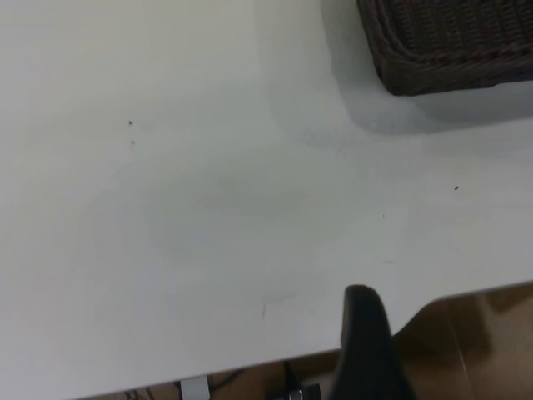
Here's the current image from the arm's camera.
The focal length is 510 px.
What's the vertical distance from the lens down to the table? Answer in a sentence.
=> It's 414 mm up.
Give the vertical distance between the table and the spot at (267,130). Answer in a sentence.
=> Its height is 0 mm.
